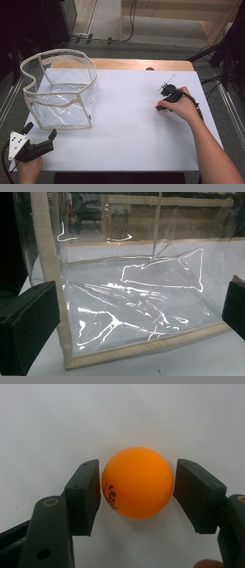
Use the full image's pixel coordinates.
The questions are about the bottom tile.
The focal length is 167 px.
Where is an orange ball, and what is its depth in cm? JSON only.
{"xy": [137, 483], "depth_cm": 8.2}
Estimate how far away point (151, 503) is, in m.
0.083
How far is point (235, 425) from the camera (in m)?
0.112
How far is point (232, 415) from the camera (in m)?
0.112
